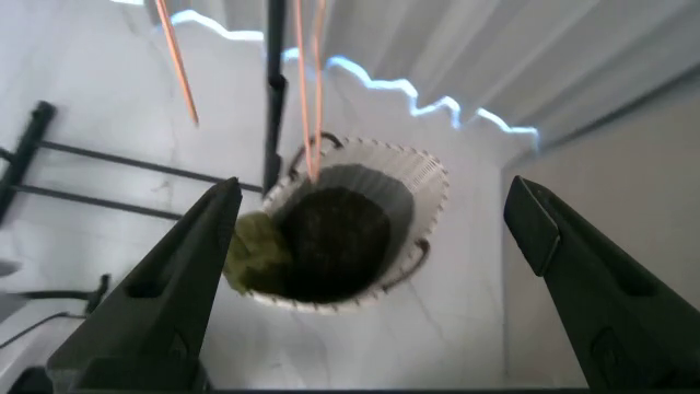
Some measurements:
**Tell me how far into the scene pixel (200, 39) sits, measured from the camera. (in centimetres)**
It's roughly 128.3 centimetres from the lens.

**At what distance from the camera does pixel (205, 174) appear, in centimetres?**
Around 115.0 centimetres.

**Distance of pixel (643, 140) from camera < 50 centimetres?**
No

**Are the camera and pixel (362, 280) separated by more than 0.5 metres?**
Yes

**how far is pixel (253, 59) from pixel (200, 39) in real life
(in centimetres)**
About 19.7 centimetres apart.

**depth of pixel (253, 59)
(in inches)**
Roughly 51.7 inches from the viewpoint.

